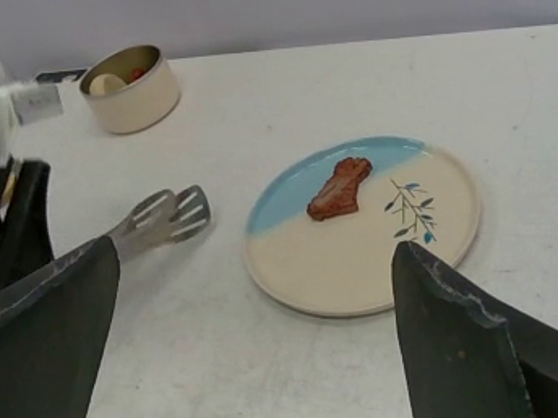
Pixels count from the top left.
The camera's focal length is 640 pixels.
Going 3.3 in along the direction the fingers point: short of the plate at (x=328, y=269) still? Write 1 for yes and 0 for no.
1
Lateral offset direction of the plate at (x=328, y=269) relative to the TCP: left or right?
right
